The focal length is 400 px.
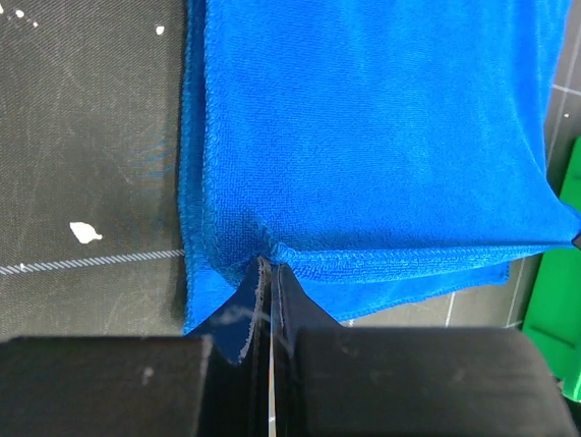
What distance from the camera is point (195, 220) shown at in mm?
167

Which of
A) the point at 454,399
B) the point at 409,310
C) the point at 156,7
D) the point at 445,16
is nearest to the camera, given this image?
the point at 454,399

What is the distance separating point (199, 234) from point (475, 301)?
0.262 m

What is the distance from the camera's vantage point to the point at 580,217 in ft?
1.004

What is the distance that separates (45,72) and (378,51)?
14.9cm

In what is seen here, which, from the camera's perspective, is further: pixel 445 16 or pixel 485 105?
pixel 485 105

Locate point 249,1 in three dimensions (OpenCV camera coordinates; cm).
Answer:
(-1.7, -8.8, 16.2)

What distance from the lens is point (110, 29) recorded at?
138mm

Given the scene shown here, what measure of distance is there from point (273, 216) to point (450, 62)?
14.6 cm

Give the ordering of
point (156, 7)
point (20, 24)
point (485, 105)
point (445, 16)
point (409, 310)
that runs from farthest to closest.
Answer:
point (409, 310)
point (485, 105)
point (445, 16)
point (156, 7)
point (20, 24)

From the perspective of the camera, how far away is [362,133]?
205mm

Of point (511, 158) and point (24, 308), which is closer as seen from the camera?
point (24, 308)

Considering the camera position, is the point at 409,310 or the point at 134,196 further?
the point at 409,310

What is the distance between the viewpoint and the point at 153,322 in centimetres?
17.4

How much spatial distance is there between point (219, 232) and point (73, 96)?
0.073 m

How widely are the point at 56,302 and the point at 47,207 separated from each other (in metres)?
0.037

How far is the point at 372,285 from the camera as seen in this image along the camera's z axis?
9.25 inches

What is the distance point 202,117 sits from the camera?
0.529 ft

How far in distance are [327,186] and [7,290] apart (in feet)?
0.456

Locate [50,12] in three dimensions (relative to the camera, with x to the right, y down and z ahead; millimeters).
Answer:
(-78, -67, 127)

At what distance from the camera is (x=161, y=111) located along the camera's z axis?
6.10 inches

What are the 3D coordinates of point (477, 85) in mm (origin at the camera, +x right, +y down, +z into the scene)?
(117, -83, 252)

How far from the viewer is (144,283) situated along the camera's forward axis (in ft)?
0.549
